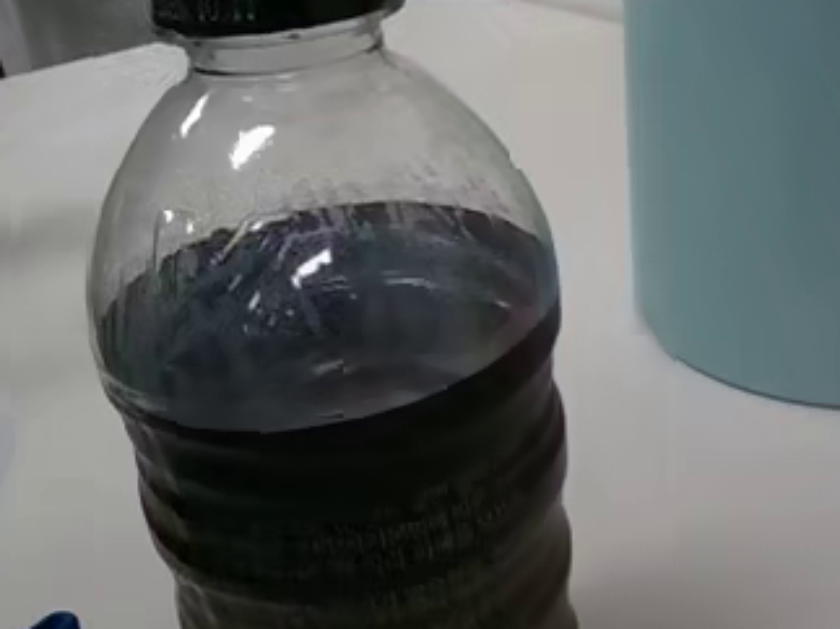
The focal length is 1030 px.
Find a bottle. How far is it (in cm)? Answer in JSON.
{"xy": [326, 339], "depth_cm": 12.6}
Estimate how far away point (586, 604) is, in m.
0.26
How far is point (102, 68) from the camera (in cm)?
76.4
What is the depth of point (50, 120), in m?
0.66
